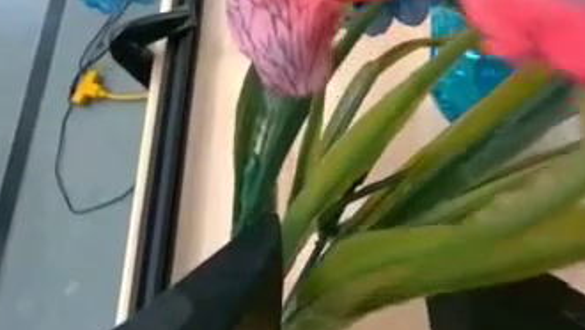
Estimate the distance between the camera and the surface at (522, 288). (Unit: cm) Digits only.
7.7
Find the distance between the surface at (165, 116) and the surface at (103, 233). (Unit: cm) Digits only.
114.3
Guess how far the surface at (211, 117) is from the lens. (Unit: cm) Digits only.
44.6
From the camera's point of view, is the surface at (142, 300) more than 90 centimeters away? Return a boolean.
false
